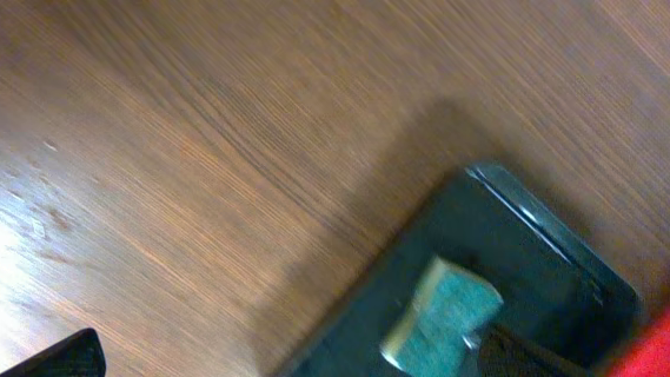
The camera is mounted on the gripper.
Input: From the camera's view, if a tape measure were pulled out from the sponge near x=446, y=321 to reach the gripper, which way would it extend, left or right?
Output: Left
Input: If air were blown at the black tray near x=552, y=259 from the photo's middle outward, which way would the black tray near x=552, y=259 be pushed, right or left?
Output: Right
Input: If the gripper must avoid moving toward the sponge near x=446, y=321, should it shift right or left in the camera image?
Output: Left
